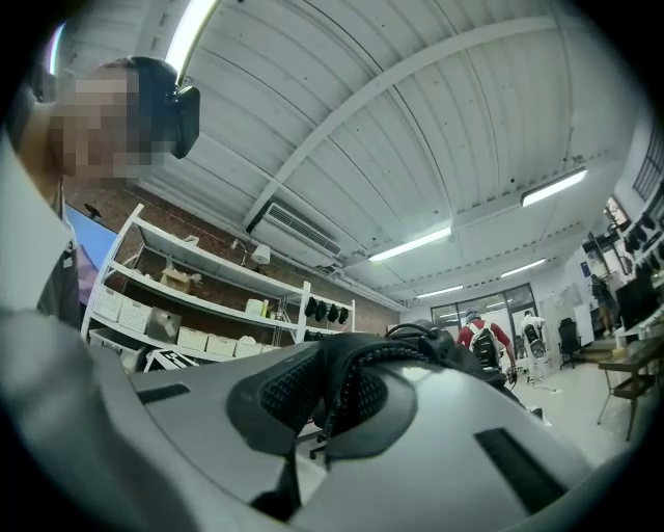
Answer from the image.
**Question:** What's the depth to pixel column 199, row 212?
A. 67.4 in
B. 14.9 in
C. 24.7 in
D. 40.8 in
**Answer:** A

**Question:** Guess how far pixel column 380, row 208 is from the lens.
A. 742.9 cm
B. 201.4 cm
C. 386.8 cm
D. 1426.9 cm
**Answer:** B

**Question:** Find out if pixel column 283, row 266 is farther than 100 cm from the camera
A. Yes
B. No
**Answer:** A

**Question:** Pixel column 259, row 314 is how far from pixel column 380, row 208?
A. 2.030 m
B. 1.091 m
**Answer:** A

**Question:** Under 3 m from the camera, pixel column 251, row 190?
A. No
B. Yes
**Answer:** B

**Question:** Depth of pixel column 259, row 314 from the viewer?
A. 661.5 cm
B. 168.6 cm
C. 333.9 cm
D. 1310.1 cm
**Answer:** B

